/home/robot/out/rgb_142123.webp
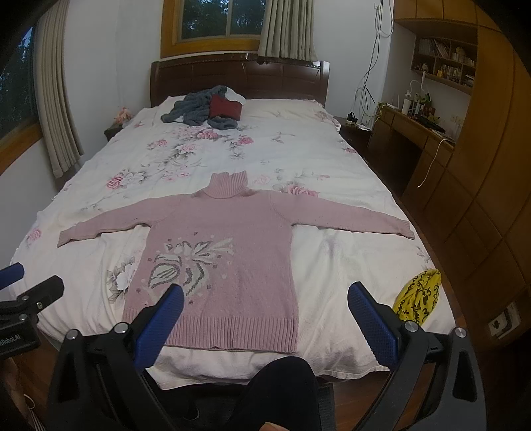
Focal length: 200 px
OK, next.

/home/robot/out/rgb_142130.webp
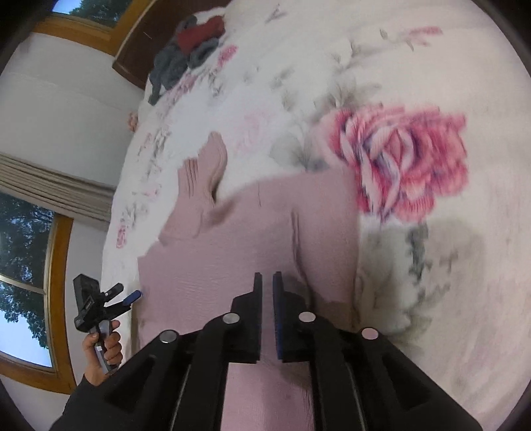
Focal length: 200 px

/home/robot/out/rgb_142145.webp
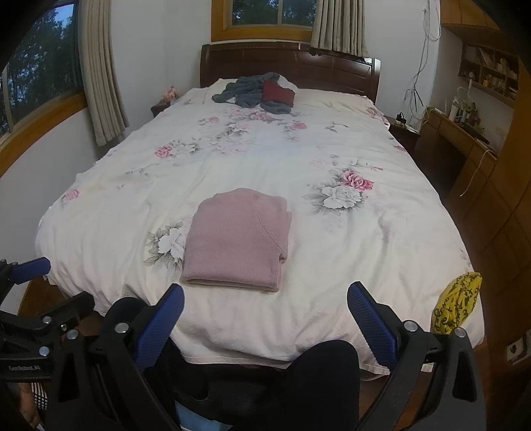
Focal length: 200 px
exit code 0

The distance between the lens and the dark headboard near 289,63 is 57.7 inches.
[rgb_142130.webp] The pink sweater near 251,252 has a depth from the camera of 6.7 inches.
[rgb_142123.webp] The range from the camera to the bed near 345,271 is 19.0 inches.
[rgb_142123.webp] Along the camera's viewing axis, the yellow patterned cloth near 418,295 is 15.1 inches out.
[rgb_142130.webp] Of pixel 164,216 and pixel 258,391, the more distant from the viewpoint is pixel 164,216.
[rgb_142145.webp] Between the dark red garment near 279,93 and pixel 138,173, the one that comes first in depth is pixel 138,173.
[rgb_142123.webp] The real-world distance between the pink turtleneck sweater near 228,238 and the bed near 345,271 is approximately 12.7 inches.
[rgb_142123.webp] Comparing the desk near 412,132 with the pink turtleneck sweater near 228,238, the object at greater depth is the desk.
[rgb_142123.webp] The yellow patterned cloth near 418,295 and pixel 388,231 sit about 10.5 inches from each other.
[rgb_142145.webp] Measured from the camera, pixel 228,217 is 20.7 inches away.
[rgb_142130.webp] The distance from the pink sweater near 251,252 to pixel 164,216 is 12.3 inches.
